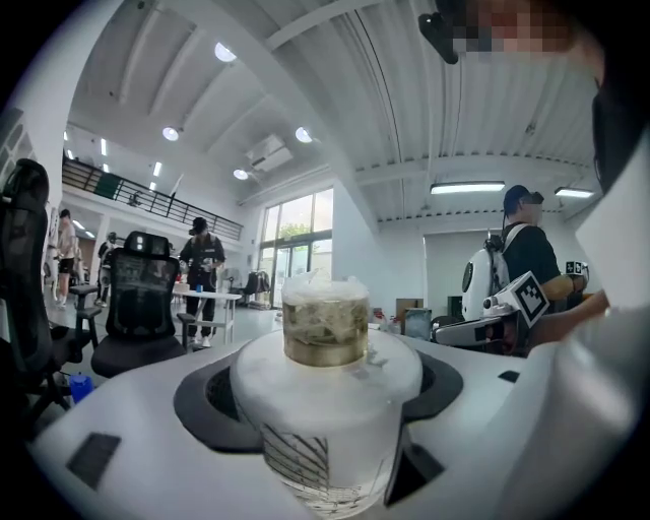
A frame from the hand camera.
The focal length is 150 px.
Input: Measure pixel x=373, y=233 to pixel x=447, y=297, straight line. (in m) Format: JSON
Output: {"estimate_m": 2.31}
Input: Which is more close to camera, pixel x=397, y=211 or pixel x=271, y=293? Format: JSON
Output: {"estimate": "pixel x=397, y=211"}
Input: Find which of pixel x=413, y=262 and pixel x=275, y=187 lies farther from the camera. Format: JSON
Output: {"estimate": "pixel x=275, y=187"}
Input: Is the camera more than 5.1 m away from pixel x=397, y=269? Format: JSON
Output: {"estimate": false}
